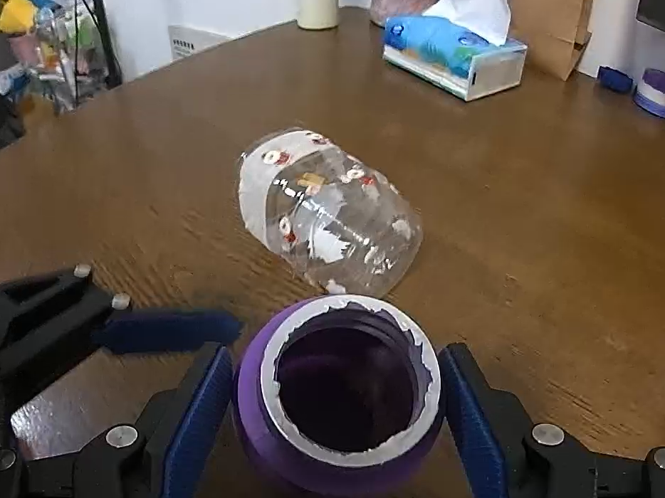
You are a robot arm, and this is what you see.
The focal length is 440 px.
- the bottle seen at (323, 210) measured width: 65 mm
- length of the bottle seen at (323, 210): 107 mm
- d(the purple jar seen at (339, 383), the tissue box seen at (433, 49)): 383 mm
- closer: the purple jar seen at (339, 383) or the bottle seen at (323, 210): the purple jar
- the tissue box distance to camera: 417 mm
